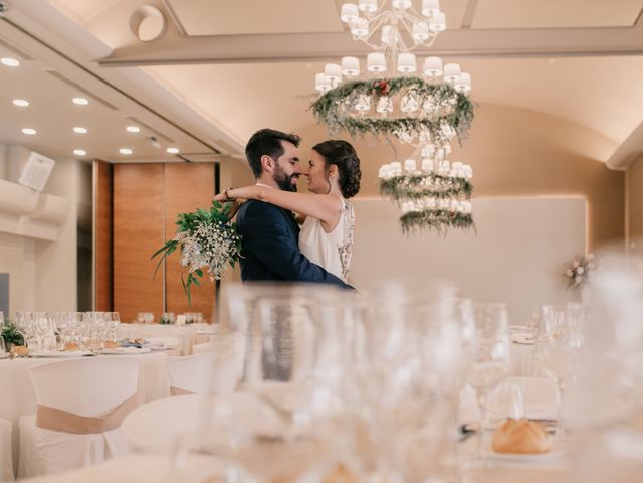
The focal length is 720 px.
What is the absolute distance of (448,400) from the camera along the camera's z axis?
2.58ft

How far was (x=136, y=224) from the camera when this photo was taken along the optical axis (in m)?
12.3

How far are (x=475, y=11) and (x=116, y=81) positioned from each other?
3813 millimetres

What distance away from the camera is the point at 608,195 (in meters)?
11.9

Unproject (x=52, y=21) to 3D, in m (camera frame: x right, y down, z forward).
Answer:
(-2.23, -1.82, 6.02)

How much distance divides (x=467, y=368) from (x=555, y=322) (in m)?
0.85

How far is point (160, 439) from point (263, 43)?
20.4 ft

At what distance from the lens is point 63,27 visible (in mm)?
6191

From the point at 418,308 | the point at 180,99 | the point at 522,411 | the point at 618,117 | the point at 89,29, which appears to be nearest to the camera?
the point at 418,308

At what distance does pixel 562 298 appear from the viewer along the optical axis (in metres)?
11.9

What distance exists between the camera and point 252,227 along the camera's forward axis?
2729 mm

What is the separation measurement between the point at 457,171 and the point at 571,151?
4.22m

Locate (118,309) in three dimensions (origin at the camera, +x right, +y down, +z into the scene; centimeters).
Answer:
(-346, 115, 1234)

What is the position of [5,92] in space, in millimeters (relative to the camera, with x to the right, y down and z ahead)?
(-3592, -1696, 8242)

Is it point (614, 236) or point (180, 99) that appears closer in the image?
point (180, 99)

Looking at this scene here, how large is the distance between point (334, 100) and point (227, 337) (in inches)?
179

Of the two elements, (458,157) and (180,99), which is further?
(458,157)

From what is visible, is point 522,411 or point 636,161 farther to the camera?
point 636,161

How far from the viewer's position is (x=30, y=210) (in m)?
10.6

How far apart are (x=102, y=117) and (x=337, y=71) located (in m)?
4.91

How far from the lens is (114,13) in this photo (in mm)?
6852

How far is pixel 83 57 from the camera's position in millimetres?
6980

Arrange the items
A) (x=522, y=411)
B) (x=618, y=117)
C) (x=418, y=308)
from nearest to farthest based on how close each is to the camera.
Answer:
(x=418, y=308), (x=522, y=411), (x=618, y=117)
